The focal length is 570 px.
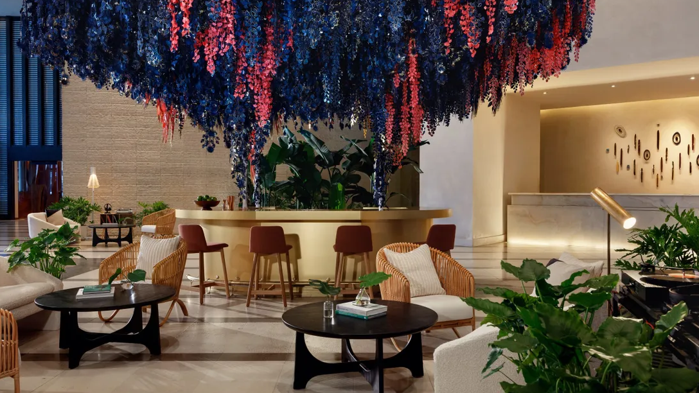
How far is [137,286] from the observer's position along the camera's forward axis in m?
4.71

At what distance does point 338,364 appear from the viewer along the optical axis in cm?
374

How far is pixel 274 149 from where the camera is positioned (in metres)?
7.79

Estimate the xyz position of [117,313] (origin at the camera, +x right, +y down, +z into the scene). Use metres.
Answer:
(-2.36, 1.19, 5.79)

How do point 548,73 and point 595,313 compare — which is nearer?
point 595,313

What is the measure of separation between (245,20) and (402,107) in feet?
6.26

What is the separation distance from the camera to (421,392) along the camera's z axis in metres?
3.55

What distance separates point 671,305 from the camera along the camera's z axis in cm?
277

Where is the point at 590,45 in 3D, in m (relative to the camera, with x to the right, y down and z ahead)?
(4.27, -2.68, 10.04)

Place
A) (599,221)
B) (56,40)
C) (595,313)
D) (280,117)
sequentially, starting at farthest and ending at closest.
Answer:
1. (599,221)
2. (280,117)
3. (56,40)
4. (595,313)

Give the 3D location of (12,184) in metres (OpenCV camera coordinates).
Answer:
(-12.08, -0.42, 20.41)

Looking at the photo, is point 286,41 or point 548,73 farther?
point 548,73

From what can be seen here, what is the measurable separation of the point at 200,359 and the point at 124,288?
900mm

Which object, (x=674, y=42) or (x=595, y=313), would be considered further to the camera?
(x=674, y=42)

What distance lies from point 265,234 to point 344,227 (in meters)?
0.88

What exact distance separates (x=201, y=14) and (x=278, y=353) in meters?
2.61

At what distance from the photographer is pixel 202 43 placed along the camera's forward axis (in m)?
4.22

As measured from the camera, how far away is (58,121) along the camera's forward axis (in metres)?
20.2

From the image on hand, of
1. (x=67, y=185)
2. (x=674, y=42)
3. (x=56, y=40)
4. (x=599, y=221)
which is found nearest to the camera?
(x=56, y=40)

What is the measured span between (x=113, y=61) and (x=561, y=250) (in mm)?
9666

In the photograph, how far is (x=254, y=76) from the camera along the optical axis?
176 inches

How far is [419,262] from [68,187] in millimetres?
12381

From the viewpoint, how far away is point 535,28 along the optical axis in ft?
14.5
